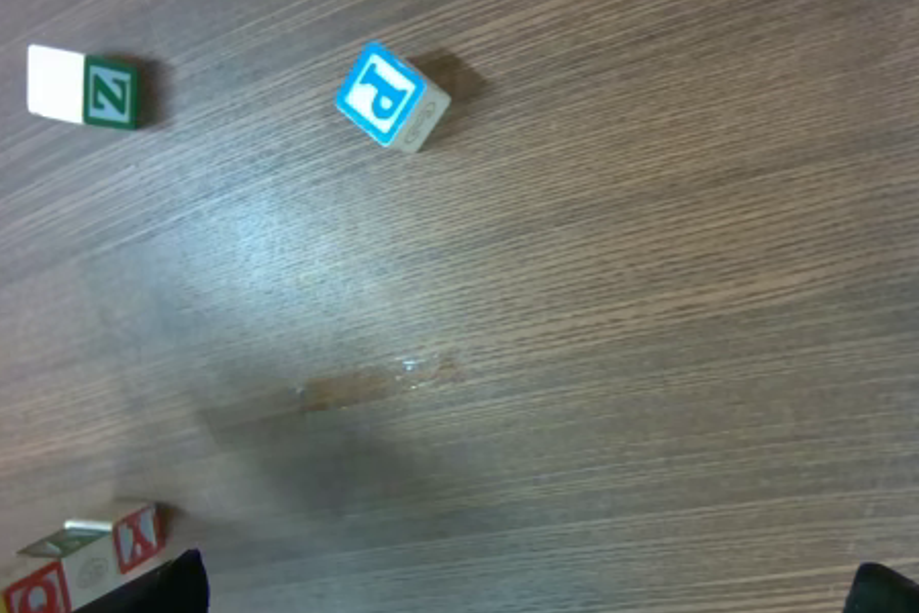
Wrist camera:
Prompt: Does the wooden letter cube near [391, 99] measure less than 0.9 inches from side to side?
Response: nope

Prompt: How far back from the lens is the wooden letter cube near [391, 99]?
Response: 0.258 meters

